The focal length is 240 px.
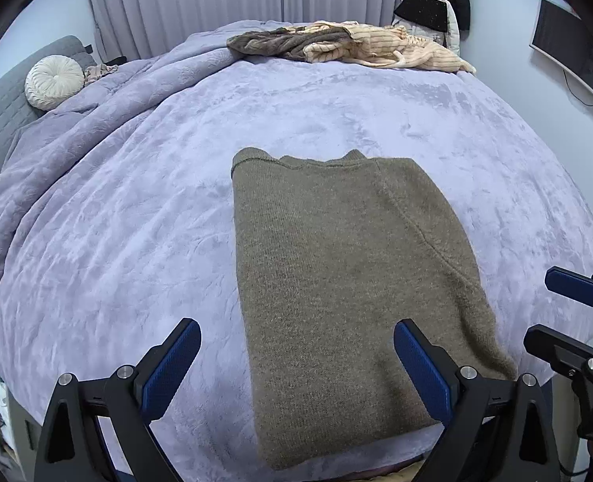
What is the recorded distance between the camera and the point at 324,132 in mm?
347

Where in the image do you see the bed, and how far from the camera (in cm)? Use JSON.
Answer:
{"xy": [136, 227], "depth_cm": 25.7}

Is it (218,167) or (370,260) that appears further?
(218,167)

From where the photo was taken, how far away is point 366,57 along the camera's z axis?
1.778ft

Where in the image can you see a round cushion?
(54,82)

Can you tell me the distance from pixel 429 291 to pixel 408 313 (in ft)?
0.083

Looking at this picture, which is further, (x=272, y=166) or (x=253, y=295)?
(x=272, y=166)

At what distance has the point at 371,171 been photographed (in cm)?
23.9

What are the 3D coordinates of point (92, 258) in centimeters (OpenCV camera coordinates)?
(-26.3, 1.9, 23.4)

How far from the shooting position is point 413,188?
21.8 centimetres

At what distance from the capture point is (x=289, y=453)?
3.79 inches

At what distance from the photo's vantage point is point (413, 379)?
8.3 cm

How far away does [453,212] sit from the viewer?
19.4cm

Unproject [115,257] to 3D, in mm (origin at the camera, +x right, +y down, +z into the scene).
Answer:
(-215, 17, 233)

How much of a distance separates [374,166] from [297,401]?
0.740ft

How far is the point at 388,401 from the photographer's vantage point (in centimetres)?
11.1

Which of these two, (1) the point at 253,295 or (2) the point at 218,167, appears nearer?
(1) the point at 253,295

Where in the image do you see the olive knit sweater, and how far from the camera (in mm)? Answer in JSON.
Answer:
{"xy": [346, 282], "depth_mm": 164}

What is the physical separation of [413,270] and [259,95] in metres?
0.431

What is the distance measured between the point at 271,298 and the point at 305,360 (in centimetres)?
4.4
